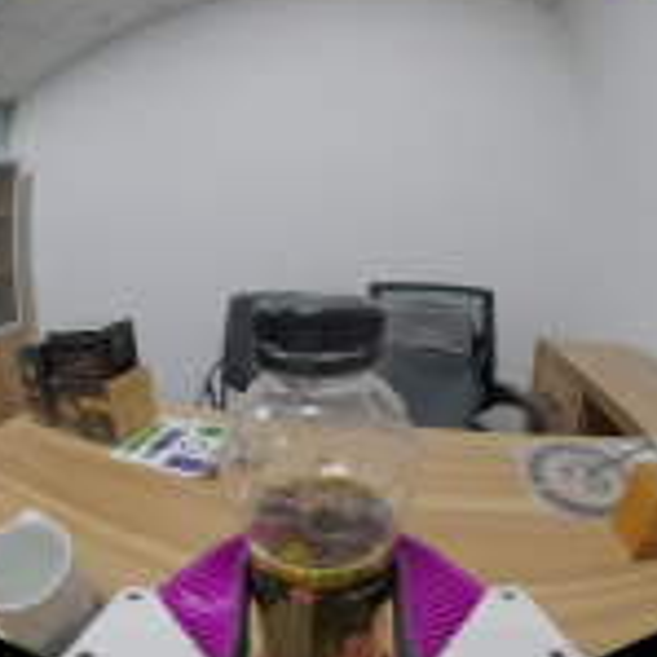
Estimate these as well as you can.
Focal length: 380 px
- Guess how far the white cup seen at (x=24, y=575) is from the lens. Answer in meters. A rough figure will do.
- Around 0.17 m.
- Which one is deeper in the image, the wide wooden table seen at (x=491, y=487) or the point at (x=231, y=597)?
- The wide wooden table seen at (x=491, y=487) is more distant.
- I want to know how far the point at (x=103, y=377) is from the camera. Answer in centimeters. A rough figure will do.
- Around 45 cm.
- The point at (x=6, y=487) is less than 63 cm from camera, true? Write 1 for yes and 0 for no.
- 1
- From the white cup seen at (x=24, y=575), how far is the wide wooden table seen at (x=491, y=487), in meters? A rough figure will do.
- About 0.47 m.
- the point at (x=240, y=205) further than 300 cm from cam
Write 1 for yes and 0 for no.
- 0
